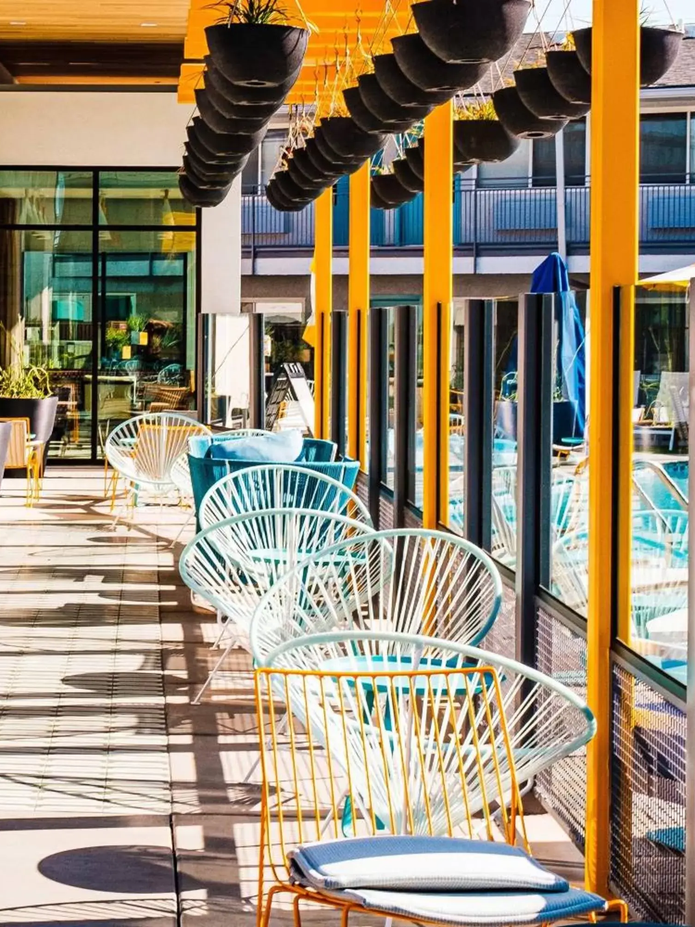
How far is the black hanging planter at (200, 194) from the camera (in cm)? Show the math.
Opposite edges: (178, 178), (229, 190)
True span ≈ 34.3 cm
Span in pixels = √((229 - 178)² + (190 - 178)²) = 52 px
Focal length ≈ 1630 px
Distance = focal length × true span / span in pixels = 1630 × 34.3 / 52 = 1075.2 cm
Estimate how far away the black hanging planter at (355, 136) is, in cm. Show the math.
Opposite edges: (320, 121), (375, 153)
True span ≈ 25.5 cm
Span in pixels = √((375 - 320)² + (153 - 121)²) = 64 px
Distance = focal length × true span / span in pixels = 1630 × 25.5 / 64 = 649.5 cm
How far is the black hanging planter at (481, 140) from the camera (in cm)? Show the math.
Opposite edges: (453, 141), (516, 141)
True span ≈ 25.3 cm
Span in pixels = 516 - 453 = 63 px
Distance = focal length × true span / span in pixels = 1630 × 25.3 / 63 = 654.6 cm
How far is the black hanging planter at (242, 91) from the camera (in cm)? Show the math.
Opposite edges: (206, 77), (289, 92)
True span ≈ 27.6 cm
Span in pixels = √((289 - 206)² + (92 - 77)²) = 84 px
Distance = focal length × true span / span in pixels = 1630 × 27.6 / 84 = 535.6 cm
